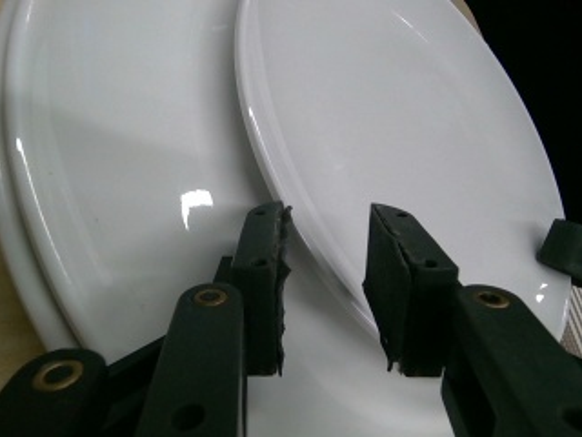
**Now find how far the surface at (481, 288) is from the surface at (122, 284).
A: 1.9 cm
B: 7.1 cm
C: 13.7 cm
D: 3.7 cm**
B

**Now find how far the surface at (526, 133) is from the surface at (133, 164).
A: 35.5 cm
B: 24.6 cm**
B

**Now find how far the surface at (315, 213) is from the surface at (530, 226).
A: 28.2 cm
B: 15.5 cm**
B

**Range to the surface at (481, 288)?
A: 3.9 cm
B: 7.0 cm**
B

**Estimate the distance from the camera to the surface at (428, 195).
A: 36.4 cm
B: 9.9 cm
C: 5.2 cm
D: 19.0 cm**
D

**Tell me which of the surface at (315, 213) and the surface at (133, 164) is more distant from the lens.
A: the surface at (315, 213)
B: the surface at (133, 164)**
A

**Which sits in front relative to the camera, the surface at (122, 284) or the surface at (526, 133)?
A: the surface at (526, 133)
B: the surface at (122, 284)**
B

